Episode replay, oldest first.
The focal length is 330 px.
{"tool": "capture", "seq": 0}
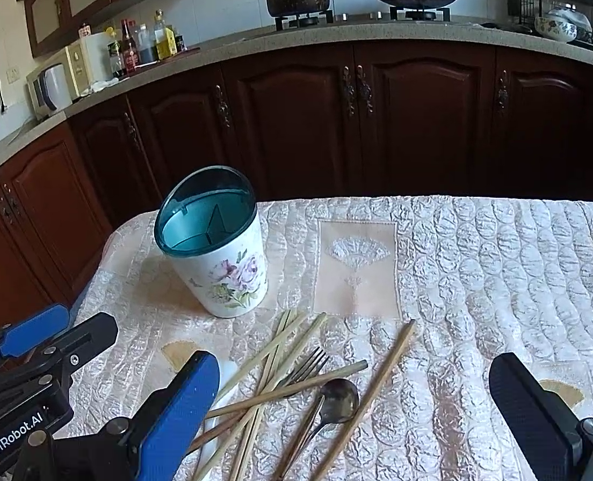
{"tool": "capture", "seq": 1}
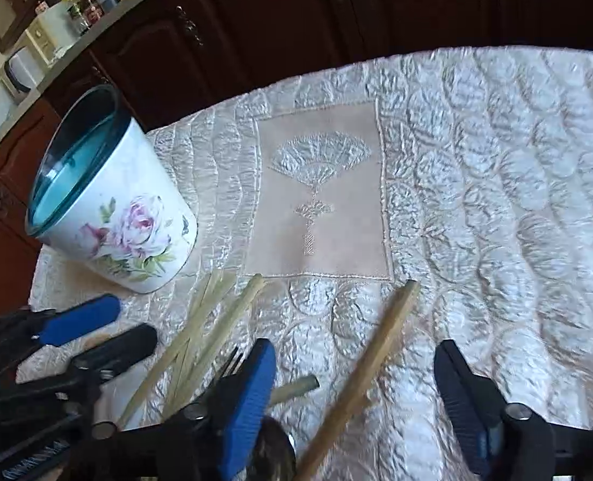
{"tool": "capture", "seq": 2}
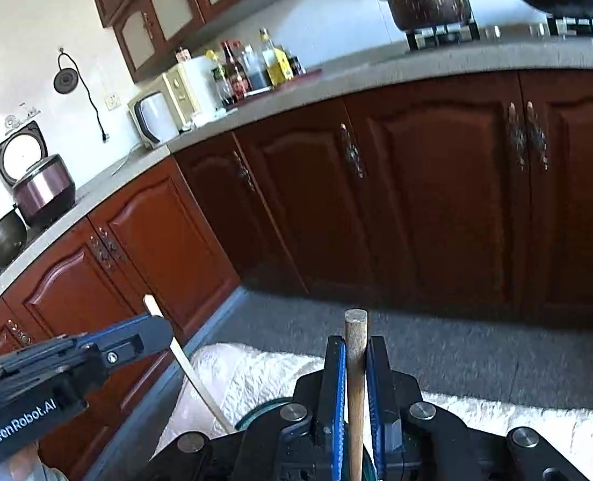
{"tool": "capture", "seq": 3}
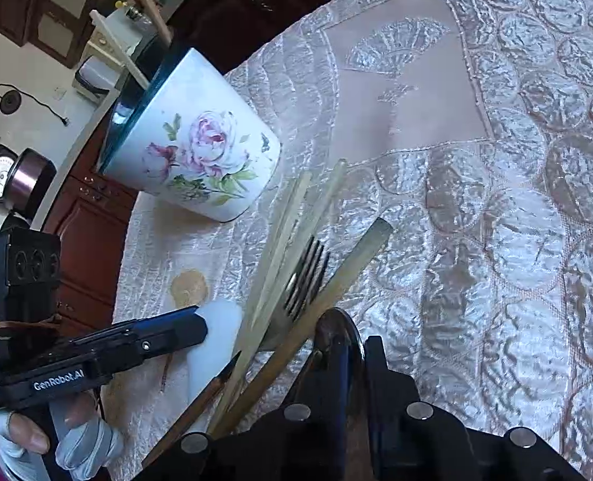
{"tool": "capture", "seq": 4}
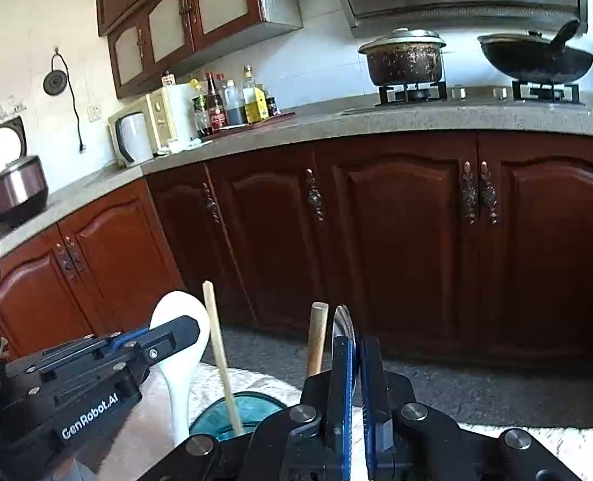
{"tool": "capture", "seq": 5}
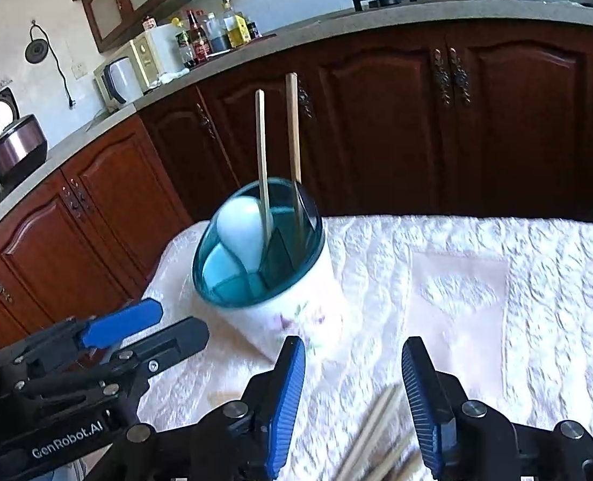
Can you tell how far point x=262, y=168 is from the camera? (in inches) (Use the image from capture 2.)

39.9

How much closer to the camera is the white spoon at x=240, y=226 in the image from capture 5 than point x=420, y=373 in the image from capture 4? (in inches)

25.3

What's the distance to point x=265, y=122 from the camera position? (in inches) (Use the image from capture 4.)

44.9

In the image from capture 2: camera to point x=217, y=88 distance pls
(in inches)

50.4

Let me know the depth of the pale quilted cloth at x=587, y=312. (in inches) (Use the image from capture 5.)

8.2

